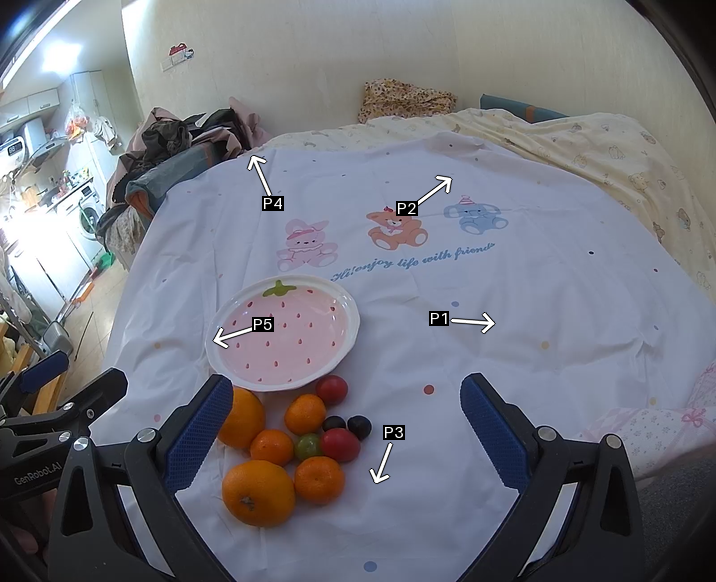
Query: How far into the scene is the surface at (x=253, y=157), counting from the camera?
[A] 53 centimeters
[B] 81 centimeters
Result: [B]
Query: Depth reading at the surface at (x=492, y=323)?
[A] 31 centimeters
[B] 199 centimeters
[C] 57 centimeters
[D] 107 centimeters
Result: [A]
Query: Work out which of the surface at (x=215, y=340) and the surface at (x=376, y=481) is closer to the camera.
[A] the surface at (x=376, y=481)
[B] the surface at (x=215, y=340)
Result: [A]
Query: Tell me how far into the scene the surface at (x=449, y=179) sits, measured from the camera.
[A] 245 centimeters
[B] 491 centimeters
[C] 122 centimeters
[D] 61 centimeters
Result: [D]
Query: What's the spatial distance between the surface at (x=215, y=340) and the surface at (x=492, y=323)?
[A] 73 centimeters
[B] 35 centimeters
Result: [B]
